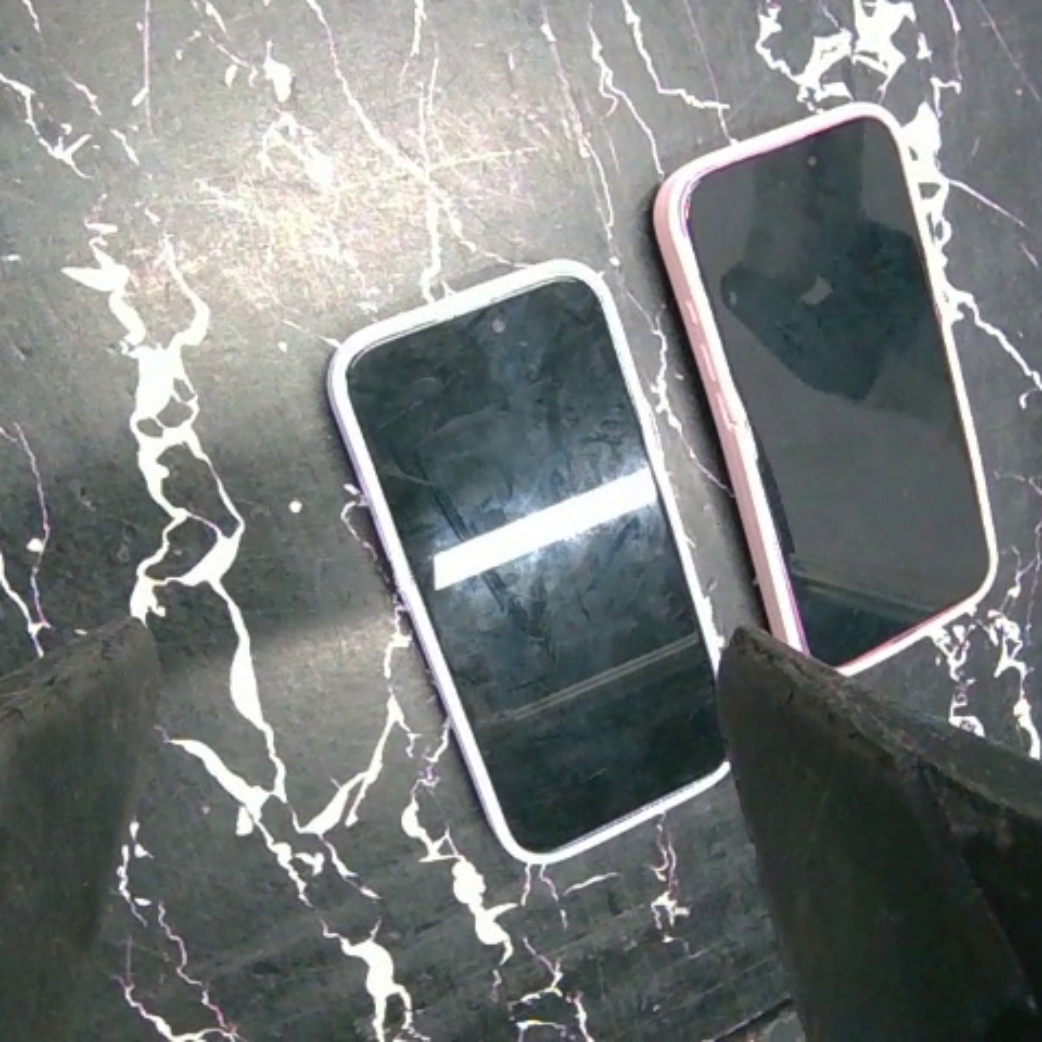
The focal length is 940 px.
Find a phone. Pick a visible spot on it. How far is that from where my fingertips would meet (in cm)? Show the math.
Where the fingertips would meet: at (434, 642), depth ≈ 14.9 cm
Phone: at (496, 428), depth ≈ 23.6 cm
Forward = object depth - fingertip depth = 23.6 - 14.9 = 8.7 cm
Right of the fingertips ≈ 1.4 cm
Down from the fingertips ≈ -4.3 cm
Distance = √(forward² + right² + down²) = √(8.7² + 1.4² + (-4.3)²) = 9.8 cm
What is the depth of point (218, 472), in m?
0.23
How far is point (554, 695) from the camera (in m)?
0.25
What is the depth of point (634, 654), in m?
0.26
